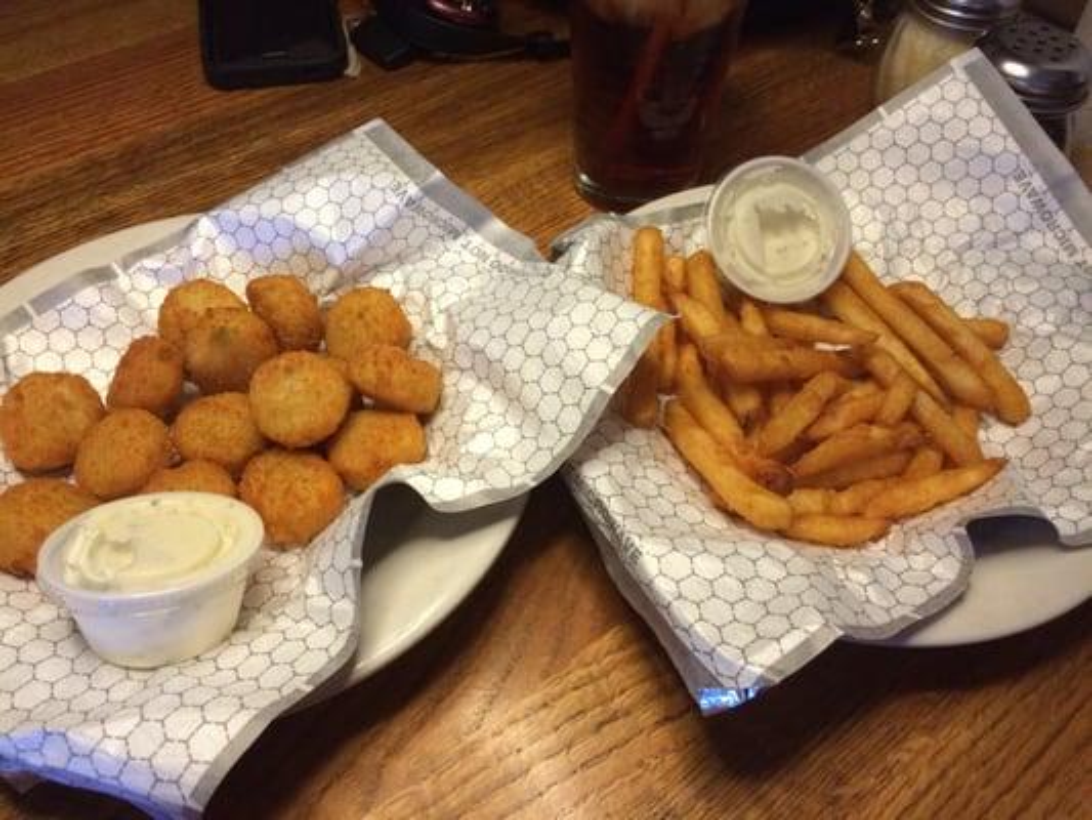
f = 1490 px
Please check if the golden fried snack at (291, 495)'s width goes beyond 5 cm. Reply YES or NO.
NO

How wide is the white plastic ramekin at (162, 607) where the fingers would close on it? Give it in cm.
Something like 5.4 cm.

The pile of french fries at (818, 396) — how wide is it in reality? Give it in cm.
13.8 cm, roughly.

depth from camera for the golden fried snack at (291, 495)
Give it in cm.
Depth: 50.0 cm.

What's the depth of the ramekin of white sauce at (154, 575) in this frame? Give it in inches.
It's 17.9 in away.

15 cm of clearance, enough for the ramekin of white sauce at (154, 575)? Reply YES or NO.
YES

